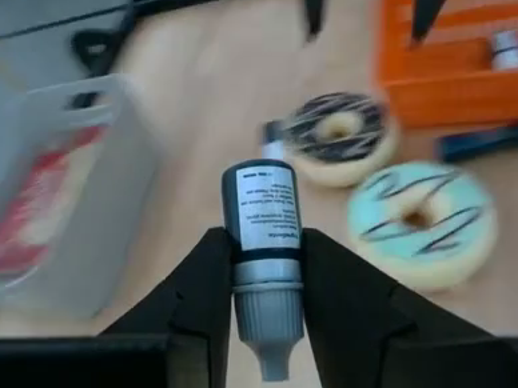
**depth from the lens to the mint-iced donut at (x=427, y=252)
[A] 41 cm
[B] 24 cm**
B

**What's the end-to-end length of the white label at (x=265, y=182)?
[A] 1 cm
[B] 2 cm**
B

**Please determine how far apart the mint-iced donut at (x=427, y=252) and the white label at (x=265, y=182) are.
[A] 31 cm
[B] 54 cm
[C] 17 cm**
C

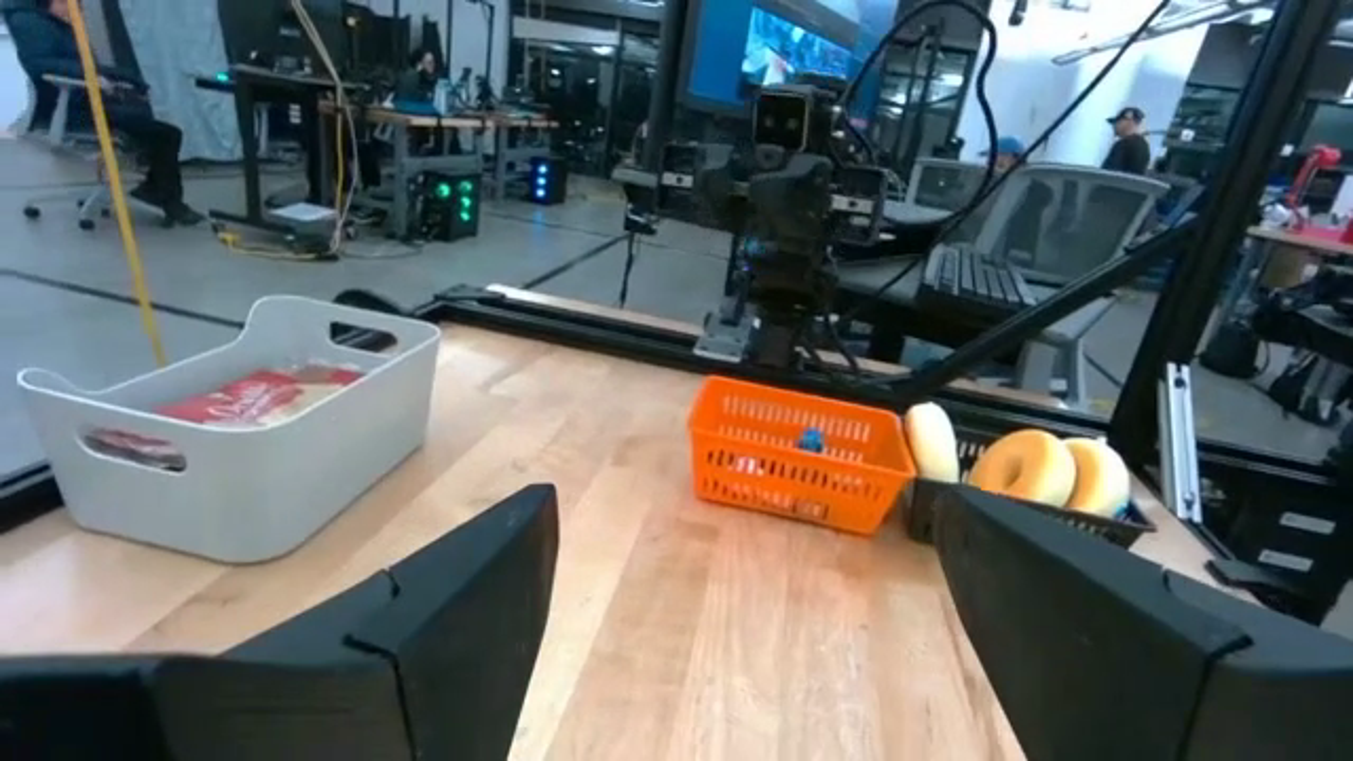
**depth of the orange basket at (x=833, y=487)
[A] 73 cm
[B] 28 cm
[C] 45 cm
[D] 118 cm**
C

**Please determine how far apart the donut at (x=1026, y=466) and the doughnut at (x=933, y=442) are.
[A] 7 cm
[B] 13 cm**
A

